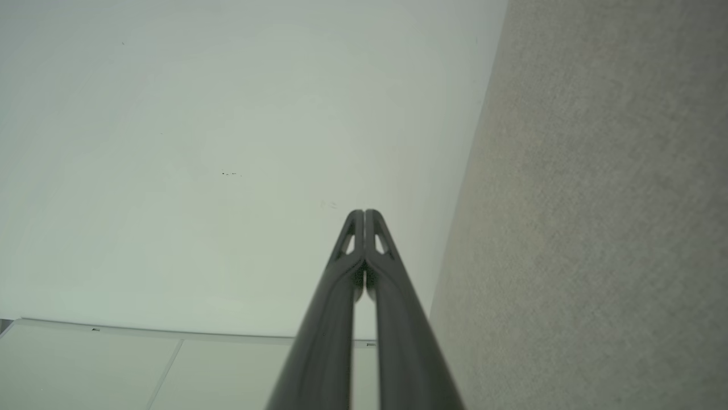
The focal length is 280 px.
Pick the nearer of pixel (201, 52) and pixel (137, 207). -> pixel (201, 52)
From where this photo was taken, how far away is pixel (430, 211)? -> about 25.4 inches
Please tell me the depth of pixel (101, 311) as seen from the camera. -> about 32.0 inches
